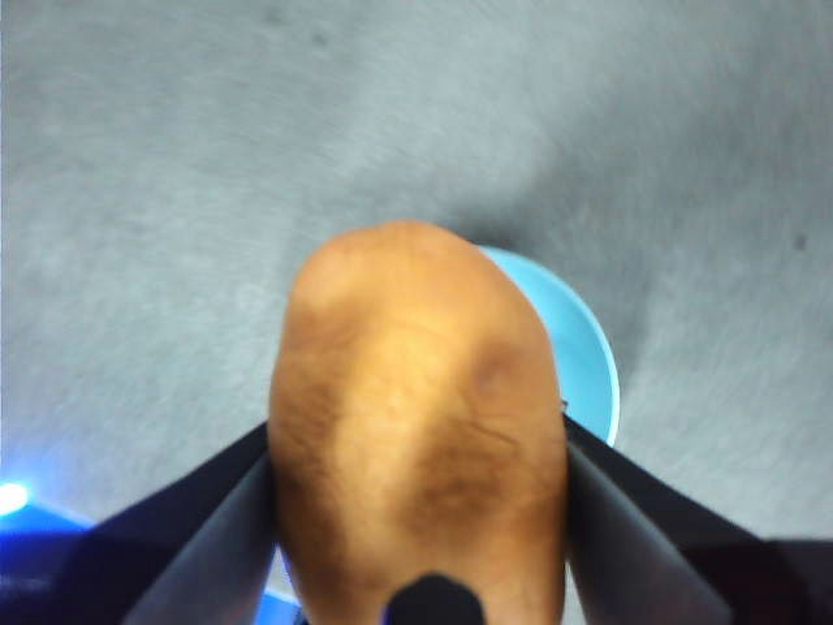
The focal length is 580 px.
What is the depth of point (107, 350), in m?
0.285
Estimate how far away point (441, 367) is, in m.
0.089
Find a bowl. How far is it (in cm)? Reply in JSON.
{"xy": [587, 353], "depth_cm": 23.8}
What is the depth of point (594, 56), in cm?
27.9
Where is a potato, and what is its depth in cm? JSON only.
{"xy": [417, 429], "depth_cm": 8.7}
